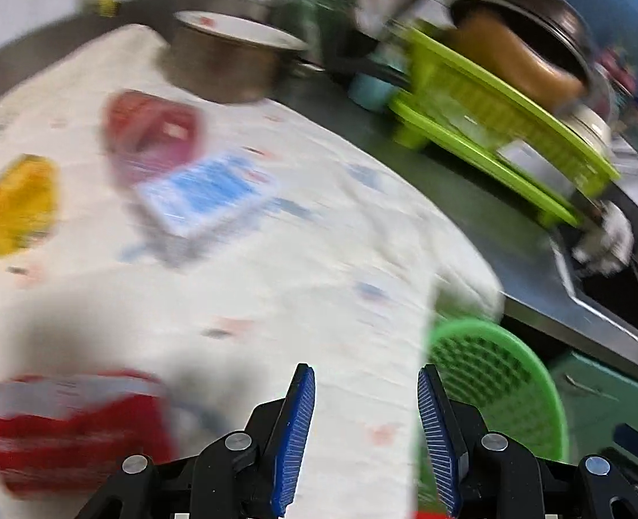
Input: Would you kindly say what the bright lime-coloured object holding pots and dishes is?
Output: It is a dish rack.
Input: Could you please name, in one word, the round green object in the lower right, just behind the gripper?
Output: Basket
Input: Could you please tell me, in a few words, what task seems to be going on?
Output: Tidying items on a table
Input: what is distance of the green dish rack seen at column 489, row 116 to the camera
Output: 445 mm
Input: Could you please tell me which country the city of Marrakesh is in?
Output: Marrakesh is in Morocco.
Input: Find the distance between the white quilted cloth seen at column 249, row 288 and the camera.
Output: 267 mm
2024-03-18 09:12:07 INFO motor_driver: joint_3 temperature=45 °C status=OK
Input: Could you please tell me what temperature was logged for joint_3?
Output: The logged temperature for joint_3 was 45 °C.
